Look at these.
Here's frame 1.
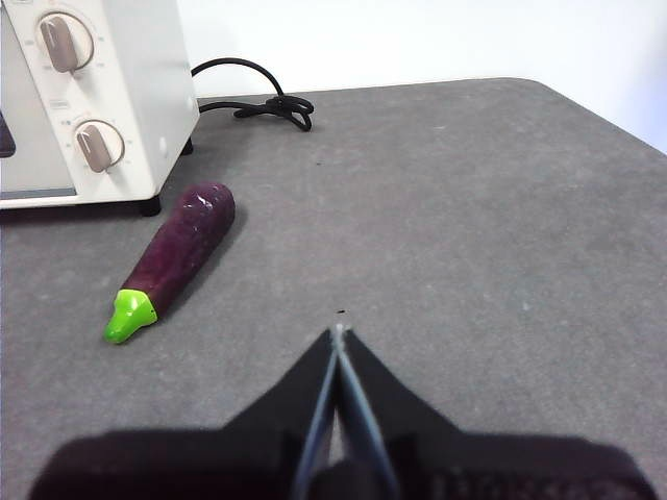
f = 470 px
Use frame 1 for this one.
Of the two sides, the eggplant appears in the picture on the left.
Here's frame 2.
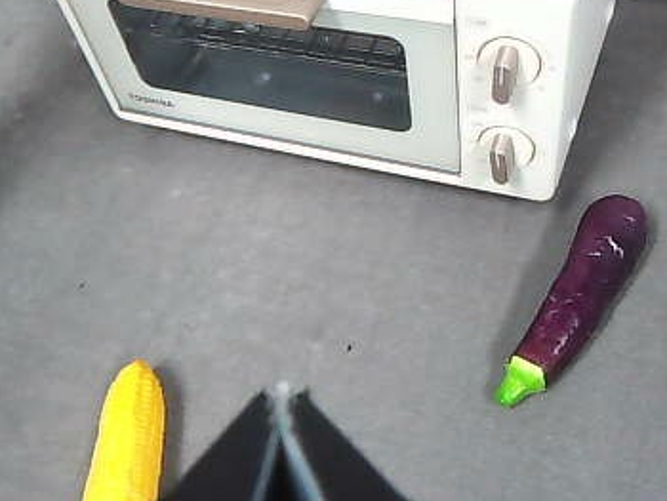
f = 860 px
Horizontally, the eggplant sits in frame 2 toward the right.
